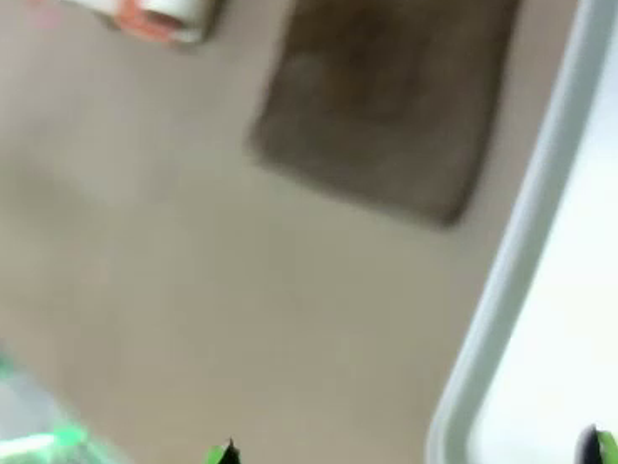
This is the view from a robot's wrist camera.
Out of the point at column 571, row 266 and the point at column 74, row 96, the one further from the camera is the point at column 74, row 96.
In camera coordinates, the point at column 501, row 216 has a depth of 33 centimeters.
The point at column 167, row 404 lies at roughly 44 centimeters from the camera.
